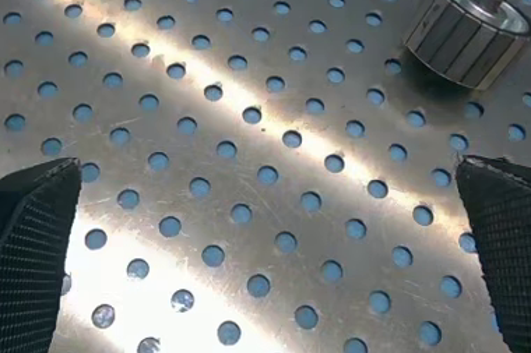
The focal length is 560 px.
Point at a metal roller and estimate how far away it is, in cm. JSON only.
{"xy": [468, 32], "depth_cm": 18.5}
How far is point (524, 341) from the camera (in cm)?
8.2
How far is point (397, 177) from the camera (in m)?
0.19
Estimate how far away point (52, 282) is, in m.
0.09
